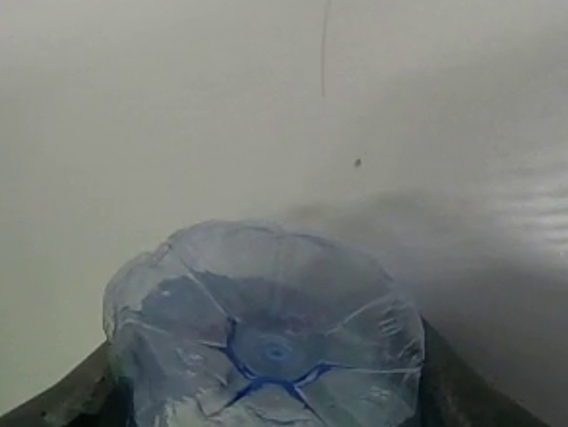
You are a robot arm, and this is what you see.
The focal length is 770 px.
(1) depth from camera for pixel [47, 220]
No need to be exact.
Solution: I'd say 25 centimetres.
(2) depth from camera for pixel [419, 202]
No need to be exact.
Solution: I'd say 15 centimetres.
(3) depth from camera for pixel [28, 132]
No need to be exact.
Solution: I'd say 25 centimetres.
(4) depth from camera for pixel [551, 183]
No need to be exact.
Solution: I'd say 13 centimetres.
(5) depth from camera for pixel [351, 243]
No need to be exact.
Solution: I'd say 17 centimetres.
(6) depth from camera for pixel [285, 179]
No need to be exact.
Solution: I'd say 18 centimetres.
